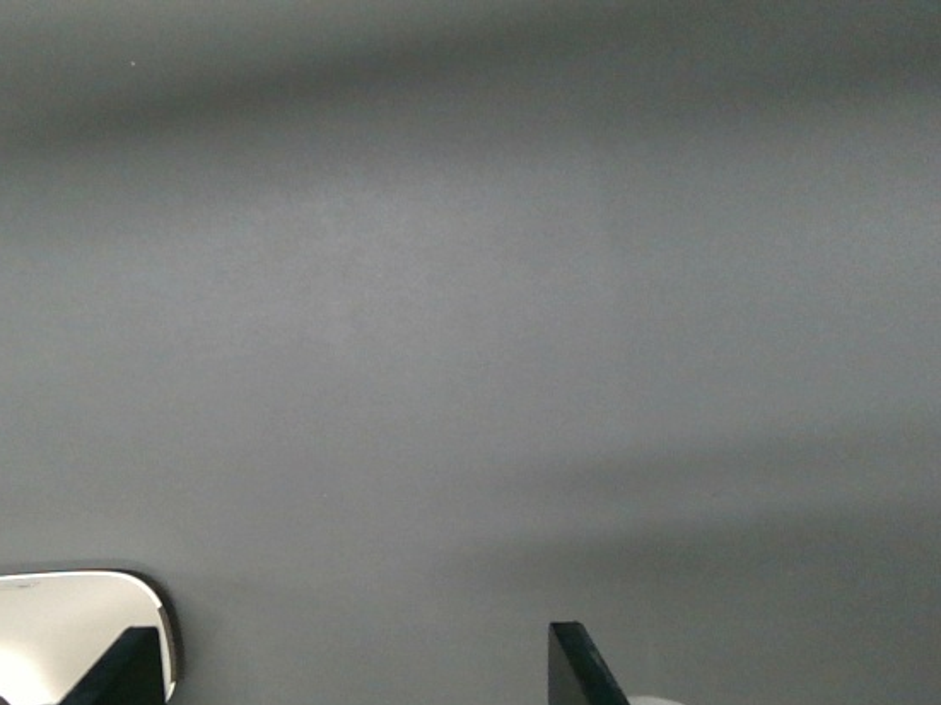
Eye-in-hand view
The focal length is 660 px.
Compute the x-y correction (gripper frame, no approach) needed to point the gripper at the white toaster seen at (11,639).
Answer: Left by 25.9 cm, down by 11.7 cm.
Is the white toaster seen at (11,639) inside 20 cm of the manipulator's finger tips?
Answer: No.
